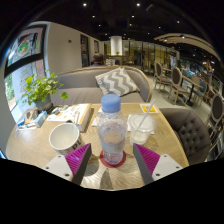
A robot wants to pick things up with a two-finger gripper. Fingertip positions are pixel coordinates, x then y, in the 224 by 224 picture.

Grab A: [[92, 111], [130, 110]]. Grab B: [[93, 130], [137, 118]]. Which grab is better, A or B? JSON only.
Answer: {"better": "A", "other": "misses"}

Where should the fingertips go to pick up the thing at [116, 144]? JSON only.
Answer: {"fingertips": [[95, 116], [128, 116]]}

